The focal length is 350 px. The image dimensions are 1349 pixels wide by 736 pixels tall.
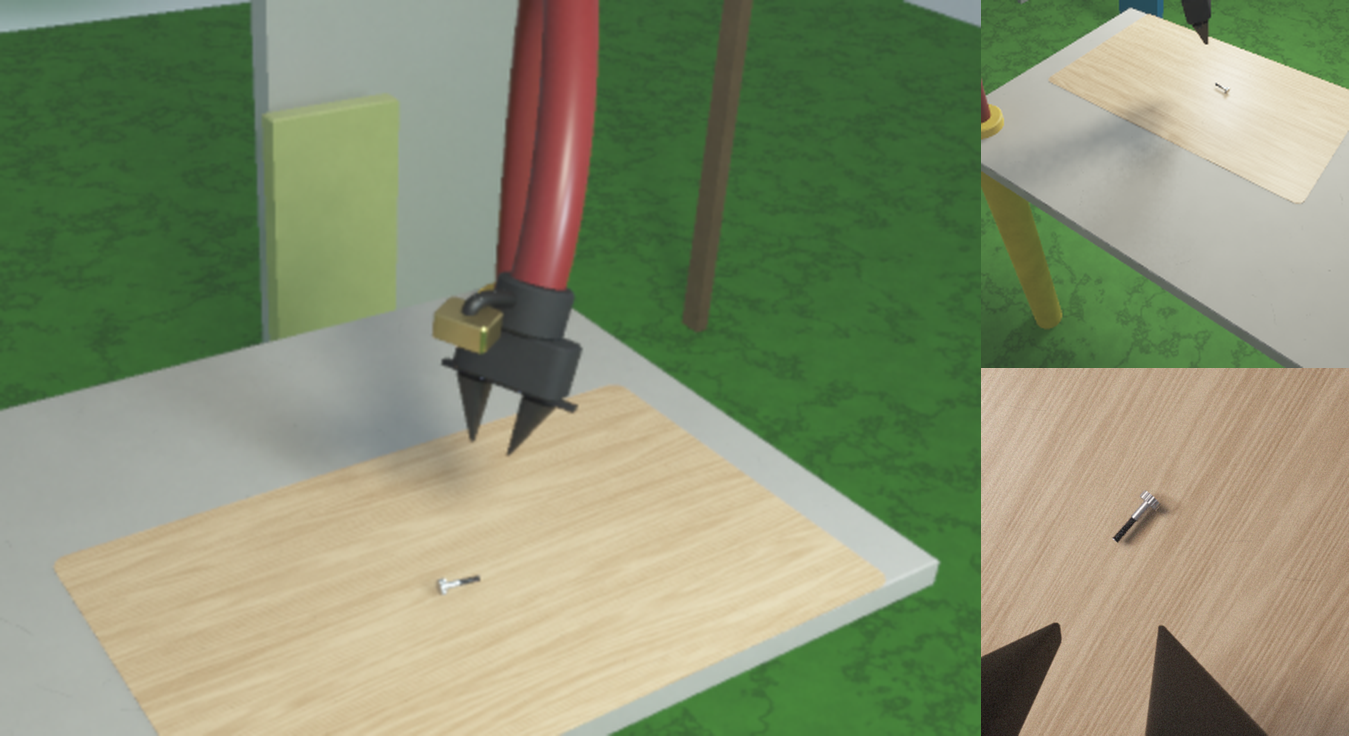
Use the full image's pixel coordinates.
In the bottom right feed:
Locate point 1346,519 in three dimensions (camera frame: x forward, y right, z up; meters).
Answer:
(0.237, 0.126, 0.023)

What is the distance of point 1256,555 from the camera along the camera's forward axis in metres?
0.235

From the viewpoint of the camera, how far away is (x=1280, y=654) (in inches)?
9.34

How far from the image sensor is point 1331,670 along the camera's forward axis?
239 millimetres

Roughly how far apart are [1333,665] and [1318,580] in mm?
61

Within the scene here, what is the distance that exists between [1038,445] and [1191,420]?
102 mm

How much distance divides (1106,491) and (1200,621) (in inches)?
4.24

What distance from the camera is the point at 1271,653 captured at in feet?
0.778

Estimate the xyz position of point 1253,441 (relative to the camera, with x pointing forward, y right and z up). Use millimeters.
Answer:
(233, 60, 75)

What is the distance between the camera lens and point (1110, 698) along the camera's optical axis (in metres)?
0.234

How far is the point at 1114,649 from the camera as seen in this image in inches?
9.17

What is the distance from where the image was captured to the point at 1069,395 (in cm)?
22.8

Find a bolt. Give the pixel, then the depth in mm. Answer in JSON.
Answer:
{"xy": [1138, 514], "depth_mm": 221}

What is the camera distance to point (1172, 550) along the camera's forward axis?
0.233 m
